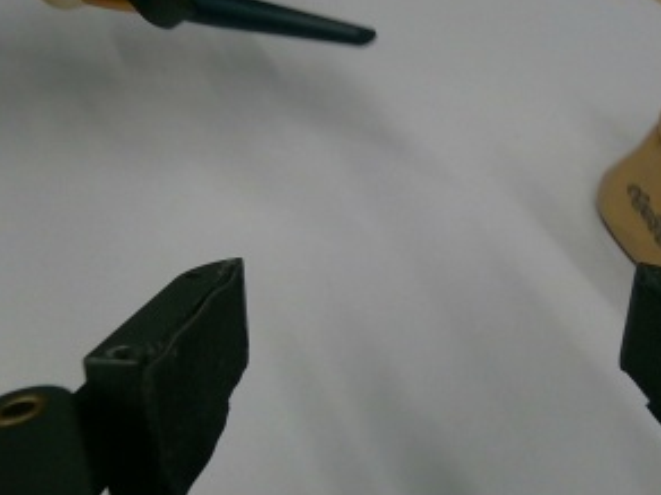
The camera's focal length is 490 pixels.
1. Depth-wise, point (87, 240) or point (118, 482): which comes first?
Point (118, 482).
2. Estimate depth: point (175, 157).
285 millimeters.
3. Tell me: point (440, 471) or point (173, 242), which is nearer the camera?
Point (440, 471).
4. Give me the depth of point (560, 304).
221 millimeters.
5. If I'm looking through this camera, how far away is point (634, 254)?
224 millimeters.
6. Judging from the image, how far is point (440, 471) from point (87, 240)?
198 millimeters.
